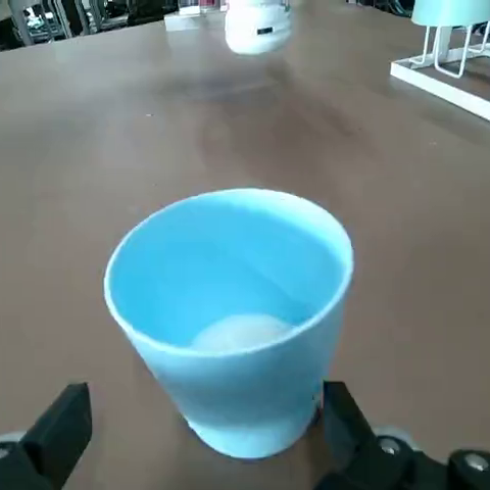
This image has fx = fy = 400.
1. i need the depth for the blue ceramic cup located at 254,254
16.5 cm
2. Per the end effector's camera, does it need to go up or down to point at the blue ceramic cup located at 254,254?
Up
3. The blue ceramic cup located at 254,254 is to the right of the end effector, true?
Yes
